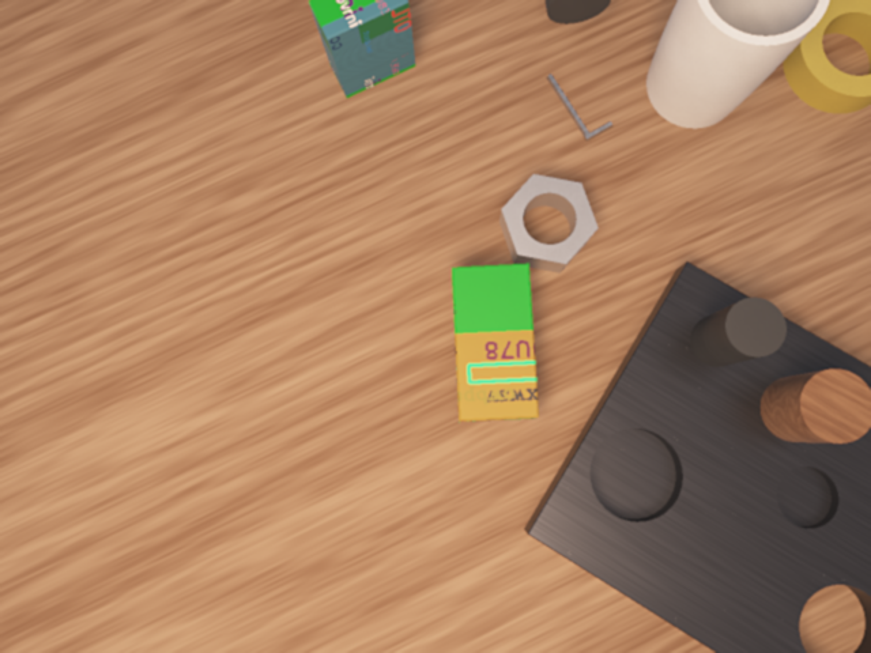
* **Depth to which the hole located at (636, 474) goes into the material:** 1.1 cm
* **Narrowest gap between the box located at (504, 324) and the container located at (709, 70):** 10.3 cm
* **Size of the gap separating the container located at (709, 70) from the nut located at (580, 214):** 5.8 cm
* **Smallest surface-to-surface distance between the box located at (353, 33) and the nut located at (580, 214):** 8.4 cm
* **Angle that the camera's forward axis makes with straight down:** 8°
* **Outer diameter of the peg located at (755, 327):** 2.3 cm
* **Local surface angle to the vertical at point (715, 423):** 90°
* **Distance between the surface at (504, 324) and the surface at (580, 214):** 6.3 cm
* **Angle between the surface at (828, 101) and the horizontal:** 90°
